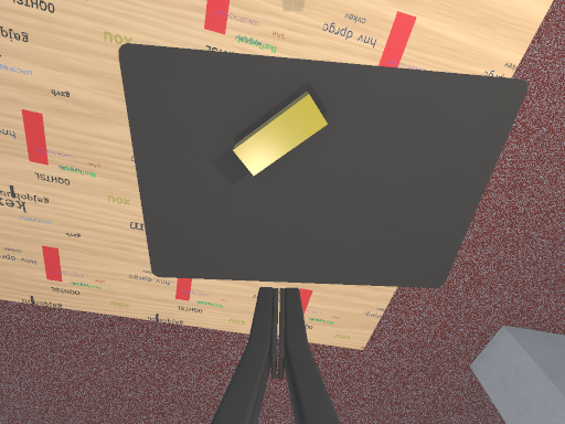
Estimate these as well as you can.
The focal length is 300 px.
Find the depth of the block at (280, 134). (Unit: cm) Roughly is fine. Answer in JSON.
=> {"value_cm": 36}
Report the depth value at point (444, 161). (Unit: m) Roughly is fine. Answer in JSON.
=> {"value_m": 0.41}
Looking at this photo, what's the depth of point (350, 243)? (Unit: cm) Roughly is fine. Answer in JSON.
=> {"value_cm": 47}
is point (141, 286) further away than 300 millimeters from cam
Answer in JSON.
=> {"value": true}
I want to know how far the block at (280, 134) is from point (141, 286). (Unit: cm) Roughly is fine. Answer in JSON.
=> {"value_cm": 35}
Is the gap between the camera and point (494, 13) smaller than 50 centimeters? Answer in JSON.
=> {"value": true}
